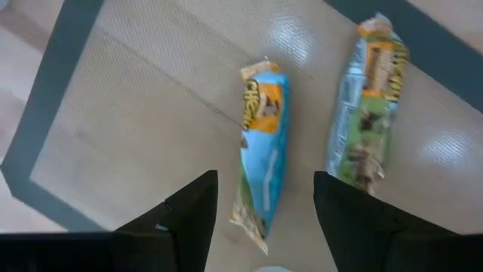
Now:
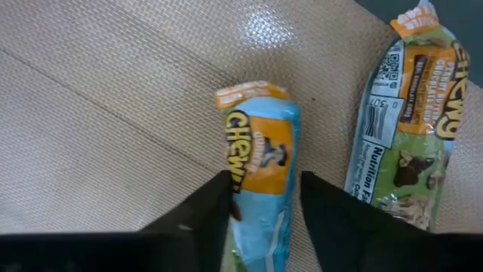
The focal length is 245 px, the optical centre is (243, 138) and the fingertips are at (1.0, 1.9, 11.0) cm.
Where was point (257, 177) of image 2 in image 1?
[260, 121]
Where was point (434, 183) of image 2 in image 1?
[384, 130]
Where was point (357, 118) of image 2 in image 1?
[339, 90]
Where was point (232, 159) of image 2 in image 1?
[246, 111]
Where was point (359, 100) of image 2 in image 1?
[341, 78]
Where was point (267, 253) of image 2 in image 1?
[264, 177]
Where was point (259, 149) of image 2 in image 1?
[263, 104]
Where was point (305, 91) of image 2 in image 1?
[307, 73]
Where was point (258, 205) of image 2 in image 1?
[258, 139]
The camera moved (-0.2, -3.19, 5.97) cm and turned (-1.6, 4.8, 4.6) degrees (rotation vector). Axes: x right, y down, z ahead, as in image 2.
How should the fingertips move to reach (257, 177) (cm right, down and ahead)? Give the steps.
Same point in image 1: (260, 121)
Lens distortion: small
Corrected for the turn = (260, 121) rotated by (1.6, -4.8, -4.6) degrees = (238, 114)
Disparity in y = 114 - 177 = -63 px
Pixels from centre = 114 - 138 = -24 px
Depth = (focal length * move down - pixels from centre * move ahead) / disparity = (245 * (-3.19) - (-24) * 5.97) / (-63) = (-781.55 - (-143.28)) / (-63) = -638.27 / (-63) = 10.1 cm
Right of the camera = (x - centre x) * depth / focal length = (257 - 243) * 10.1 / 245 = 0.6 cm
Down from the camera = (y - centre y) * depth / focal length = (177 - 138) * 10.1 / 245 = 1.6 cm
Offset = (right, down, depth) - fingertips = (0.6, 1.6, 10.1) - (1.0, 1.9, 11.0) = (-0.4, -0.3, -0.9) cm
Between the fingers? yes
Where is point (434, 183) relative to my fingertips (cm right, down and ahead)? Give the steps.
Same point in image 1: (384, 130)
Lens distortion: small
Corrected for the turn = (384, 130) rotated by (1.6, -4.8, -4.6) degrees = (357, 114)
Disparity in x = 357 - 434 = -77 px
Pixels from centre = 357 - 243 = 114 px
Depth = (focal length * move right - pixels from centre * move ahead) / disparity = (245 * (-0.2) - 114 * 5.97) / (-77) = (-49 - 680.58) / (-77) = -729.58 / (-77) = 9.5 cm
Right of the camera = (x - centre x) * depth / focal length = (434 - 243) * 9.5 / 245 = 7.4 cm
Down from the camera = (y - centre y) * depth / focal length = (183 - 138) * 9.5 / 245 = 1.7 cm
Offset = (right, down, depth) - fingertips = (7.4, 1.7, 9.5) - (1.0, 1.9, 11.0) = (6.4, -0.2, -1.5) cm
Between the fingers? no
